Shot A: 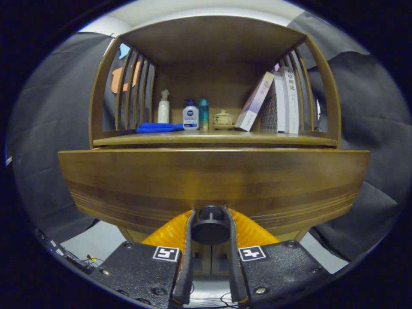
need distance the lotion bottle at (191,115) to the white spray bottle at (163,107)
11.5 centimetres.
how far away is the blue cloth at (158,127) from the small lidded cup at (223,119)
21.5 centimetres.
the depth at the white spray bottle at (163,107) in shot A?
48.6 centimetres.
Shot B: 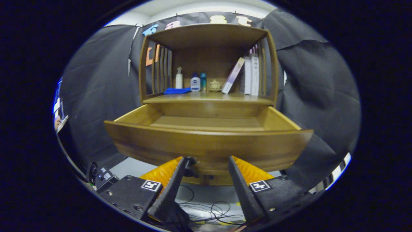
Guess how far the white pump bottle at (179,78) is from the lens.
59.9 centimetres.
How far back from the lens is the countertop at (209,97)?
38.2 centimetres.
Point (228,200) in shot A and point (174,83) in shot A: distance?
56.1 centimetres.
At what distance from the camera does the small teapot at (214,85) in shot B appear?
57.2 centimetres.
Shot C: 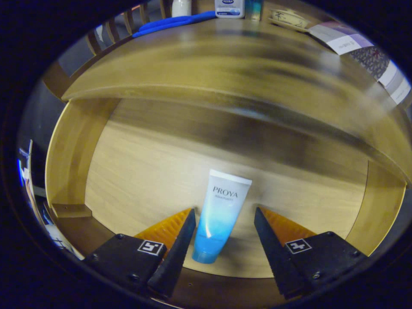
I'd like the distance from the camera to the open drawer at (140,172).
18.2 centimetres.
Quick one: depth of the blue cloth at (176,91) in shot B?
54.4 centimetres.
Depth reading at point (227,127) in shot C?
18.3 centimetres.
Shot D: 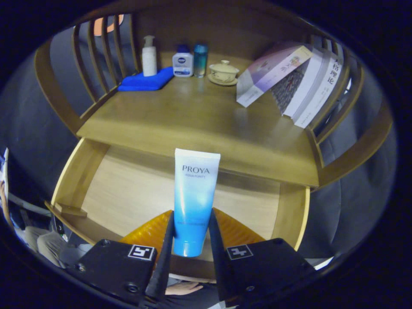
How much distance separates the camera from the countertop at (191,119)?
24.3 centimetres.
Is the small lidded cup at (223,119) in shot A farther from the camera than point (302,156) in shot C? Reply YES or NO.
YES.
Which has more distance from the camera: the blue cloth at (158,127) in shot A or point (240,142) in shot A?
The blue cloth at (158,127) in shot A.
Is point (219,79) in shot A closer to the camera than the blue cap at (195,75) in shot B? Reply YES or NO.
YES.
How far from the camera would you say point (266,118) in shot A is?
44.5 centimetres.
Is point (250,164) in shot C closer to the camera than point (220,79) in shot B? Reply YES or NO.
YES.
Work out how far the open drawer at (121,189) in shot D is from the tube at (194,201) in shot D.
22.9 centimetres.
